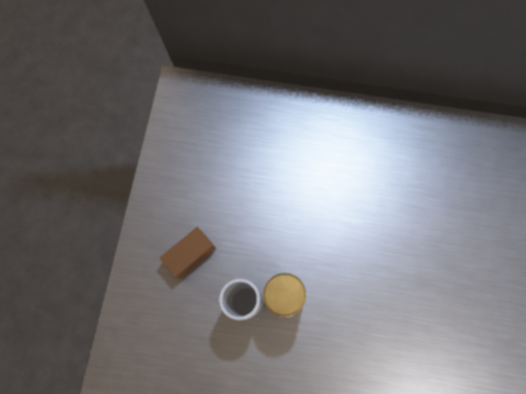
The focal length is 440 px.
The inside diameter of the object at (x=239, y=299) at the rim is 2.3 inches.
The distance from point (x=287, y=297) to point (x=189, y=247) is 8.8 inches.
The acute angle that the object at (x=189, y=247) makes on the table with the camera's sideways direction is 40°.
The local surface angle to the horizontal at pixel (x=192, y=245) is 0°.
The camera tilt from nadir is 16°.
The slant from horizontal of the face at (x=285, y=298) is 0°.
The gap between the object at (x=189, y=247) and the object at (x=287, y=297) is 5.2 inches.
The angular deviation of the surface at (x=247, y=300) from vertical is 90°.
